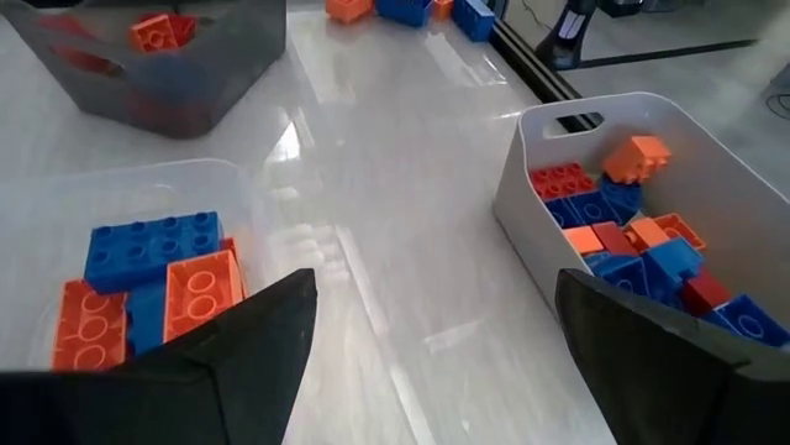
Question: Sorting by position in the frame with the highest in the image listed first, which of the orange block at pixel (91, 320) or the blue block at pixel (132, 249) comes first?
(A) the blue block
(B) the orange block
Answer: A

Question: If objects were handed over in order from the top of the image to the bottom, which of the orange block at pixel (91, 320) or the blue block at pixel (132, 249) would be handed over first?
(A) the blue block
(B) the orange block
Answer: A

